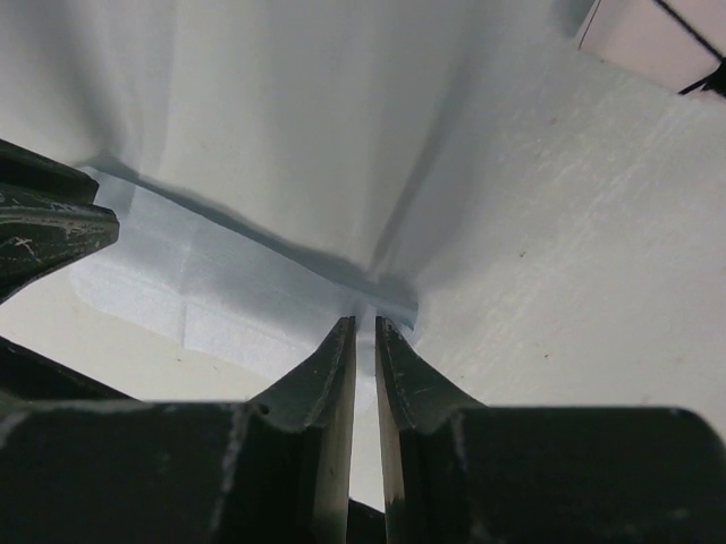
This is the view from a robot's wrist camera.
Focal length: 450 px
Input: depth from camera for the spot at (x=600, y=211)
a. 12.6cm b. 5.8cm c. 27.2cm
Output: a.
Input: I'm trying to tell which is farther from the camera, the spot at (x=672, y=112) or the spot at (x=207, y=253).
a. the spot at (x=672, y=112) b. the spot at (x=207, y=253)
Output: b.
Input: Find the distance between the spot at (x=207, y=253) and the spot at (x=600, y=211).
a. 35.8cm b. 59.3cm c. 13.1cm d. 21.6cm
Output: c.
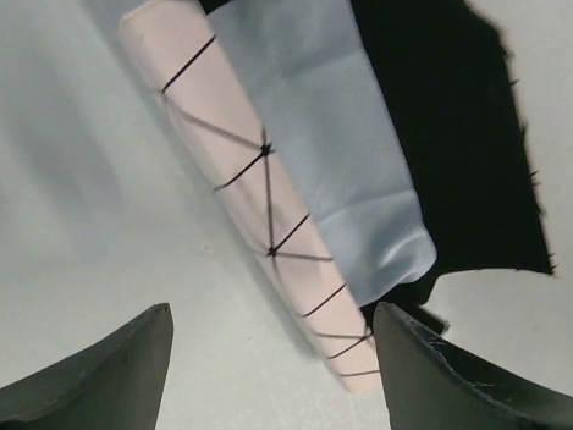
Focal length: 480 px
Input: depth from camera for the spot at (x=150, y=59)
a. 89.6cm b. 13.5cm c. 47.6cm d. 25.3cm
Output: b.
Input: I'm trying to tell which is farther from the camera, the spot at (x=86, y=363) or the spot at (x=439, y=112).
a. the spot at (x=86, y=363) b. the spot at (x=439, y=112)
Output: b.
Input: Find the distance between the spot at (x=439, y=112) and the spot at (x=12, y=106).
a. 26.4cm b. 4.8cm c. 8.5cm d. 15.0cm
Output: d.
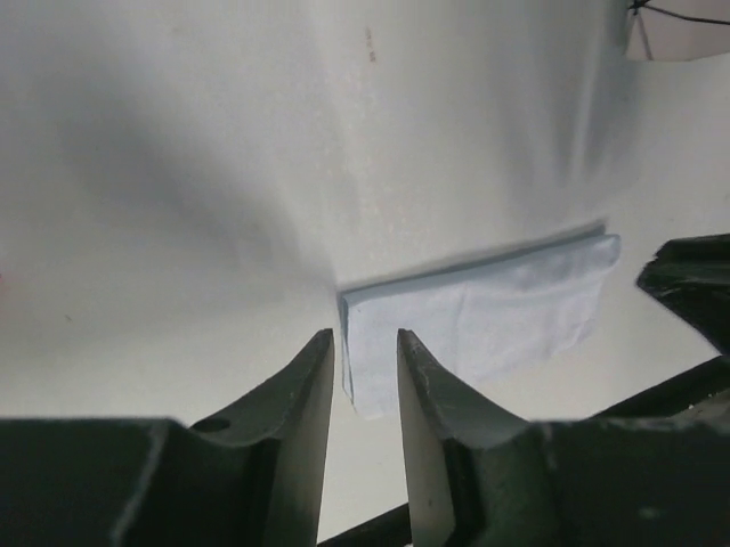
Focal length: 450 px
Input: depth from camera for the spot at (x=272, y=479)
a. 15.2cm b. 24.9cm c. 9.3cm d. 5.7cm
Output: d.
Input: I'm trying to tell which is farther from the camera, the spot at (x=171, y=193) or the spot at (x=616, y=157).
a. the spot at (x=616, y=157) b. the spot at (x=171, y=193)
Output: a.
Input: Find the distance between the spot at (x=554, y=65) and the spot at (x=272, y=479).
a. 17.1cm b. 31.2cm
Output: a.
